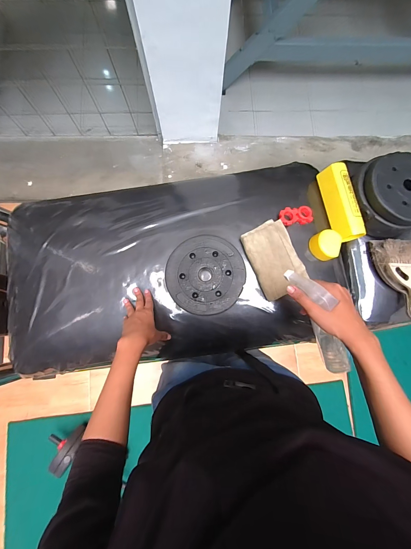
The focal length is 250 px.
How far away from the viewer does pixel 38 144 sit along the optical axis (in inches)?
49.73

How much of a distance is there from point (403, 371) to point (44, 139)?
245.0 centimetres

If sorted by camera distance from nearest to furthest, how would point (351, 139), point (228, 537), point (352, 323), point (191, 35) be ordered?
point (228, 537) → point (352, 323) → point (191, 35) → point (351, 139)

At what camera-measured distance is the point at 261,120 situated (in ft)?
5.42

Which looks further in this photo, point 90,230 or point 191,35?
point 191,35

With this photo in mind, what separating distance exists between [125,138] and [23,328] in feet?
3.65

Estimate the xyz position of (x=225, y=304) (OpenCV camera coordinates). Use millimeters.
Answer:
(43, 65, 541)

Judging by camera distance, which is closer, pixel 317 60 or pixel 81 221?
pixel 81 221

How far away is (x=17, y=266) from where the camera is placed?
0.63 meters

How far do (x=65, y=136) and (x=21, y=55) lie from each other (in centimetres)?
95.6

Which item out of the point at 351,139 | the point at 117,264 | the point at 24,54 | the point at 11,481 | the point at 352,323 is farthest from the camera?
the point at 24,54

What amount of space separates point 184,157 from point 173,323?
988mm

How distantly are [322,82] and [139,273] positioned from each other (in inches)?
86.66

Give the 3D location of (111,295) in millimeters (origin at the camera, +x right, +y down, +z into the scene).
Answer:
(-219, 49, 583)

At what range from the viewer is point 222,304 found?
54.2cm

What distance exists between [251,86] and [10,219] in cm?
171.7

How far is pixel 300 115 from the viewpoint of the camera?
1.68 m

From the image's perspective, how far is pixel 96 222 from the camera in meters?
0.61

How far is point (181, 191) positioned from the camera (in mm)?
623

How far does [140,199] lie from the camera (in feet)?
2.07

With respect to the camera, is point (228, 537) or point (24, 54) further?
point (24, 54)

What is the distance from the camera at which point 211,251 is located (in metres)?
0.56

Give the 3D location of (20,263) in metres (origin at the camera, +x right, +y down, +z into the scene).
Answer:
(-0.461, -0.027, 0.623)
